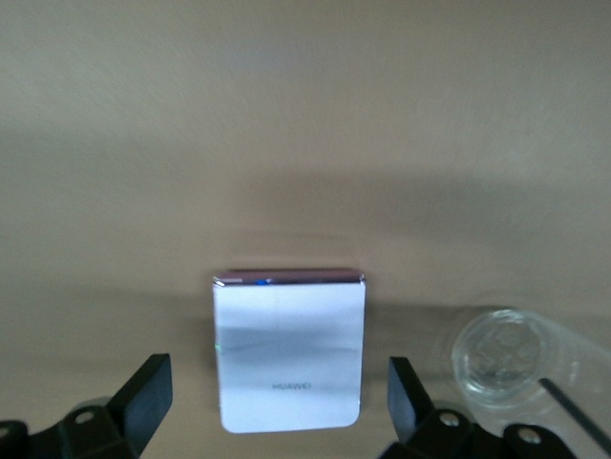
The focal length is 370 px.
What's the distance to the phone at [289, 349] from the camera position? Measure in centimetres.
The depth is 19.3 cm.
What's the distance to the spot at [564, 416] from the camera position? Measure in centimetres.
The depth is 22.6 cm.
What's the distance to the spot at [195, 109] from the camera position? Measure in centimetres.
The depth is 17.6 cm.
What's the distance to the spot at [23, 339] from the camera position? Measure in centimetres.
The depth is 19.7 cm.
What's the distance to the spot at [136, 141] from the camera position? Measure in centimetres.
The depth is 17.8 cm.
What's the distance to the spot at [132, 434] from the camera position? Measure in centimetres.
The depth is 11.6 cm.
